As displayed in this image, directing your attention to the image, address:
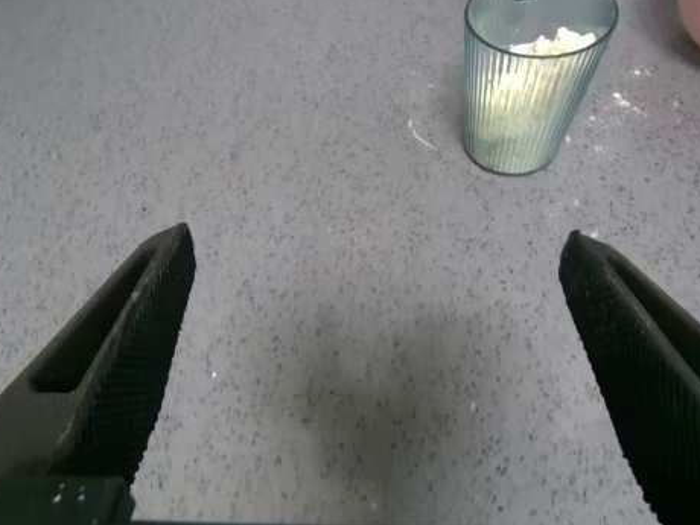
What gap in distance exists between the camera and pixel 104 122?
1.483ft

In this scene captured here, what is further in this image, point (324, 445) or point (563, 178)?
point (563, 178)

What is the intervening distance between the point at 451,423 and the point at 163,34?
0.480 m

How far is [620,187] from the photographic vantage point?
1.142ft

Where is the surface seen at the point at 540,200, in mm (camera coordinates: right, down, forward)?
(134, -44, 351)

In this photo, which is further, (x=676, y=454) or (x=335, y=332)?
(x=335, y=332)

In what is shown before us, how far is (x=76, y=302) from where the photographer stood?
1.161 feet

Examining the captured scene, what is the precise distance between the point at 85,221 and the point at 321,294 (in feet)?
0.698

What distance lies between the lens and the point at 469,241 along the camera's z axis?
0.341 metres

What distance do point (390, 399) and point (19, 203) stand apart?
0.359m

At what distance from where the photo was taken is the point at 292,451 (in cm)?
28.3

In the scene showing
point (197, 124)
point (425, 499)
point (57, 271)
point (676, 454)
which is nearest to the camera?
point (676, 454)

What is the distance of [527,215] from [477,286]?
6.7 cm

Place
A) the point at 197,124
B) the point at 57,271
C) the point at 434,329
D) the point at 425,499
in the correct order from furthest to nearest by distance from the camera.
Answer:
the point at 197,124 > the point at 57,271 > the point at 434,329 > the point at 425,499

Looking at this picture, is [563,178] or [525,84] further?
[563,178]

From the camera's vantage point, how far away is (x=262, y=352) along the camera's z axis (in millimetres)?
316

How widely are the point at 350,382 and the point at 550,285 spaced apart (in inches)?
5.56

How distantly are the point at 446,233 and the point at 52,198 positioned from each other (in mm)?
331

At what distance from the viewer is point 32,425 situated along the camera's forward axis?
6.8cm

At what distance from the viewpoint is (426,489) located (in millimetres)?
265

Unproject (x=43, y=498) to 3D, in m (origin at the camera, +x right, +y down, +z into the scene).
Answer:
(-0.038, 0.029, 0.059)

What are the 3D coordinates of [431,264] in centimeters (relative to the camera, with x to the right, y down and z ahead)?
(5.5, 0.1, 33.5)

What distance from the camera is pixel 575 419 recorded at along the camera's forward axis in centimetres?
27.5
